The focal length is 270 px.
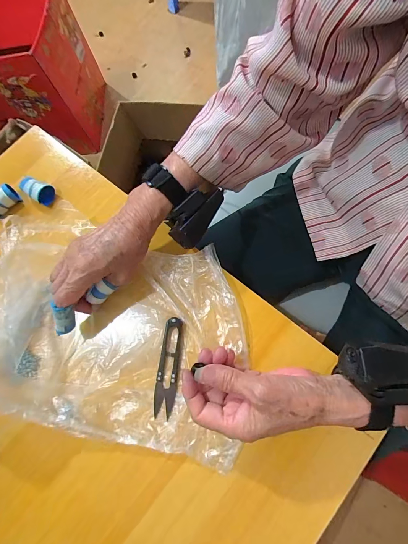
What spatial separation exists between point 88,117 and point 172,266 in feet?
3.129

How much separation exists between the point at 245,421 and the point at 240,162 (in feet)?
0.822

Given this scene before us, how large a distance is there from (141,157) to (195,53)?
59.1 centimetres

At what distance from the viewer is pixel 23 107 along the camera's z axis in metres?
0.789

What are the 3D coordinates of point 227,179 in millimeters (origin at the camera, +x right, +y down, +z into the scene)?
(27, -103, 307)

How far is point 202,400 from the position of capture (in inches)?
10.00

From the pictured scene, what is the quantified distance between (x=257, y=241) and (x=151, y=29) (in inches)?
52.64

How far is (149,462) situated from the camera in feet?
0.920

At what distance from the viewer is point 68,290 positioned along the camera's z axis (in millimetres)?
267

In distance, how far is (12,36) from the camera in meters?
0.859

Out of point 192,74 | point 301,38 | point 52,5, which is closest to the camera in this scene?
point 301,38

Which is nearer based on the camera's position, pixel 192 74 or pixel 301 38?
pixel 301 38

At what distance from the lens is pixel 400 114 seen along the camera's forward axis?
0.264m

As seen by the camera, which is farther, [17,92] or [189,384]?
[17,92]

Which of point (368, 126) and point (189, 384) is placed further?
point (368, 126)

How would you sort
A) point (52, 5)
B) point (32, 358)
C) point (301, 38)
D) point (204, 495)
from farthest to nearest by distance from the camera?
point (52, 5) → point (32, 358) → point (204, 495) → point (301, 38)

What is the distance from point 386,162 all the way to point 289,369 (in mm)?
221

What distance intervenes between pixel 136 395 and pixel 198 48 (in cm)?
133.2

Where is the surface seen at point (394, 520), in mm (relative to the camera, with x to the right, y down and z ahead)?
(441, 574, 640)

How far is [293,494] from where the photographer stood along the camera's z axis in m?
0.260

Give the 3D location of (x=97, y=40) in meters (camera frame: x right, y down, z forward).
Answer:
(-0.449, -0.972, 1.148)

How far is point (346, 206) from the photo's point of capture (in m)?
0.315

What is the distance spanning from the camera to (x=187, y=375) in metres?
0.256
